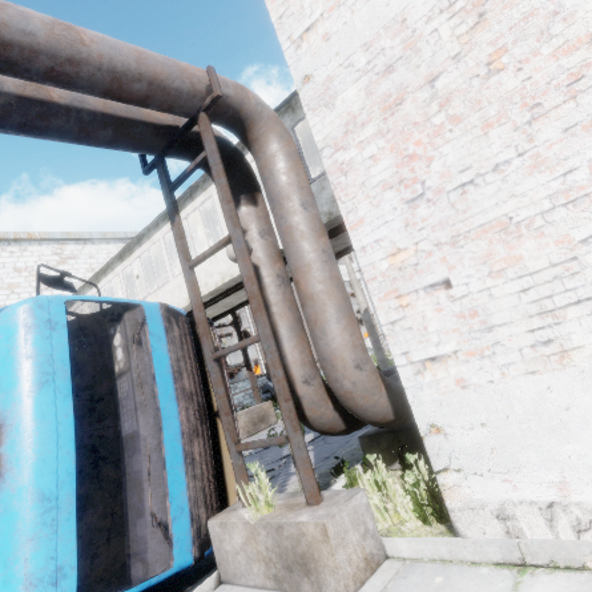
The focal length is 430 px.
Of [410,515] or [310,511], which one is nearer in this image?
[310,511]

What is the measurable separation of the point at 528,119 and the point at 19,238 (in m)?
22.4

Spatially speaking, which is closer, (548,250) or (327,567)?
(548,250)

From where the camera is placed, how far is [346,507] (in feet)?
12.6

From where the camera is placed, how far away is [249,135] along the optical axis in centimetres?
519

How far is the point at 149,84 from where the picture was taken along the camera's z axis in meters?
4.14

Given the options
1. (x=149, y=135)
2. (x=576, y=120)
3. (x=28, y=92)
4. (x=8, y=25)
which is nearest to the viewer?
(x=576, y=120)

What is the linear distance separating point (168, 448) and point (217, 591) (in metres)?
1.43

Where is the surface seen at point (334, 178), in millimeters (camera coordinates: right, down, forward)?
(394, -1186, 4139)

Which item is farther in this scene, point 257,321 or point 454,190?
point 257,321

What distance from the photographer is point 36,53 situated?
135 inches

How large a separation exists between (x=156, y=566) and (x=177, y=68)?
4992 millimetres

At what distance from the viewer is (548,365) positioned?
9.99 ft

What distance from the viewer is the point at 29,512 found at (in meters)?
3.87

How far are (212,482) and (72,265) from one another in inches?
765

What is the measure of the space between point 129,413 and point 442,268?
3.75 metres

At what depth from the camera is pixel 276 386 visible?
426 centimetres

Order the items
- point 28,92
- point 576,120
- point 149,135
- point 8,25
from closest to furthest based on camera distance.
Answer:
point 576,120 → point 8,25 → point 28,92 → point 149,135

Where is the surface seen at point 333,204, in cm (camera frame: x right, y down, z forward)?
(84, -205, 916)

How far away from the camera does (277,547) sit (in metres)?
4.09

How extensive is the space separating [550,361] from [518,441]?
0.68 meters

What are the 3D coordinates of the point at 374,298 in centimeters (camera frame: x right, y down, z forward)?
(75, 1, 399)

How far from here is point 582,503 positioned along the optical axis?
3.03 m
